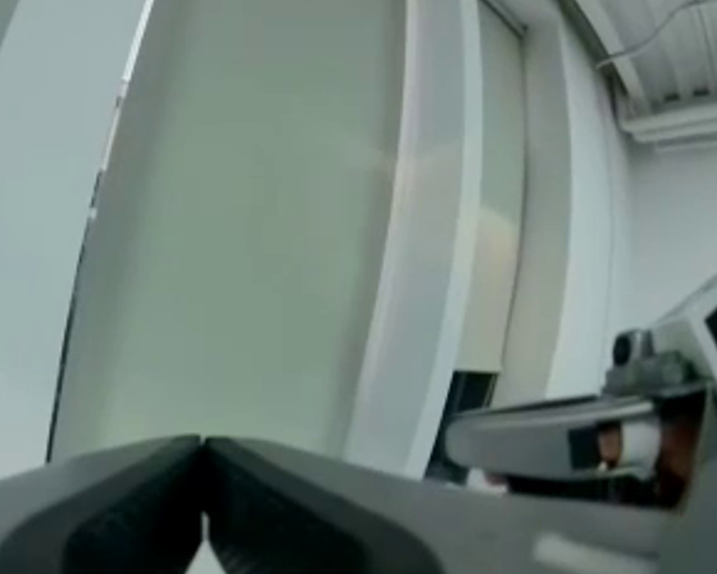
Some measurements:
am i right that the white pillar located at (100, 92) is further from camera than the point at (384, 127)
no

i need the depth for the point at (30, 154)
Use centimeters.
Roughly 36.5 centimeters from the viewpoint.

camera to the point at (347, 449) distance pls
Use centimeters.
Looks like 119.2 centimeters.

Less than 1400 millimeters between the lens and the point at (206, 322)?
yes

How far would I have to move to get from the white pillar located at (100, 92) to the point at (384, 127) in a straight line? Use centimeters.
My estimate is 88.7 centimeters.

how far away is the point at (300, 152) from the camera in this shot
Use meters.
0.930 meters.

